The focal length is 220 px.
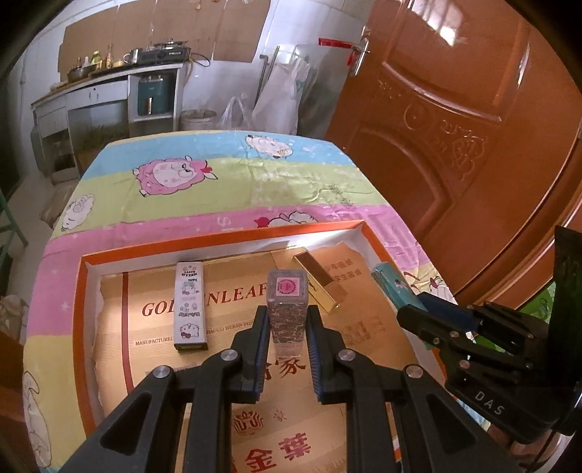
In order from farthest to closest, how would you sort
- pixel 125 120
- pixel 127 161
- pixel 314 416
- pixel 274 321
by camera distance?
pixel 125 120
pixel 127 161
pixel 314 416
pixel 274 321

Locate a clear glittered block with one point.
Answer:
(286, 309)

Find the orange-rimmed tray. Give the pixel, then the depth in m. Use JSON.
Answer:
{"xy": [218, 238], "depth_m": 0.187}

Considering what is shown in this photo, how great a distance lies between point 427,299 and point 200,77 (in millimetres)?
1907

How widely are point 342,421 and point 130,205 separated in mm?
317

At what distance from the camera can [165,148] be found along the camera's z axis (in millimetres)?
321

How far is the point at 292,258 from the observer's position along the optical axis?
21.0cm

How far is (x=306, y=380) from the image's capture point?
5.92 inches

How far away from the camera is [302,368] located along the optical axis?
0.156 m

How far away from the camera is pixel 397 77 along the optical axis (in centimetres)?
48.8

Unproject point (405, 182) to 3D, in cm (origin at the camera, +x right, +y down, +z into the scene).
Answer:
(35.0, -21.9, 58.3)

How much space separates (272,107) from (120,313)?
1.311m

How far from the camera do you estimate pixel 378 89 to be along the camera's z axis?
0.574 metres

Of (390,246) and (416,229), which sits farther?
(416,229)

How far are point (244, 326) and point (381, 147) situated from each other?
716 millimetres

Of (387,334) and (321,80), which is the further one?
(321,80)

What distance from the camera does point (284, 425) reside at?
12.6 cm

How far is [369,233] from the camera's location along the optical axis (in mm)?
244

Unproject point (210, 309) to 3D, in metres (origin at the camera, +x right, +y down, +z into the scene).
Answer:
(-0.064, 0.044, 0.170)
